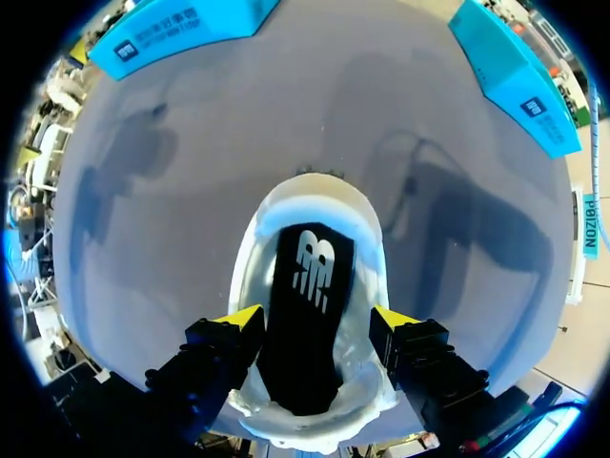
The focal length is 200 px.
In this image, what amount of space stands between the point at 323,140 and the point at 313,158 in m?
0.02

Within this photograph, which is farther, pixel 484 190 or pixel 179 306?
pixel 484 190

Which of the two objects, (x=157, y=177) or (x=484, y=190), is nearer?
(x=157, y=177)

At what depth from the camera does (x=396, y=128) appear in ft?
0.63

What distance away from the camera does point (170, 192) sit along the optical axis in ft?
0.58

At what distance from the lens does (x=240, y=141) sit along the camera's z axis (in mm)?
181

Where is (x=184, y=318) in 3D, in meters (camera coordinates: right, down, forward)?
(-0.154, 0.096, 0.178)

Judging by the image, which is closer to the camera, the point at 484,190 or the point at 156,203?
the point at 156,203

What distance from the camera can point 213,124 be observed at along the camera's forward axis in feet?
0.59

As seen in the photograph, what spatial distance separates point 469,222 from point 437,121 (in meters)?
0.14

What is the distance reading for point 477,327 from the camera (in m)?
0.20

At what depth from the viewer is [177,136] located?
0.18m

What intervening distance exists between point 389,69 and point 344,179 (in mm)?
186

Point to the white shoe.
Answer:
[315, 196]

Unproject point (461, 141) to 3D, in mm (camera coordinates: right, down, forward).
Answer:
(193, -125, 197)

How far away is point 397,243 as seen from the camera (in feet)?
0.63

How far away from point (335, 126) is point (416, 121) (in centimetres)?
10.2

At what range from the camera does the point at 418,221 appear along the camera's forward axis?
19.3 cm

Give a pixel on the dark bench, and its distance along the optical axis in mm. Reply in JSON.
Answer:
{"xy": [172, 192], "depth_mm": 177}
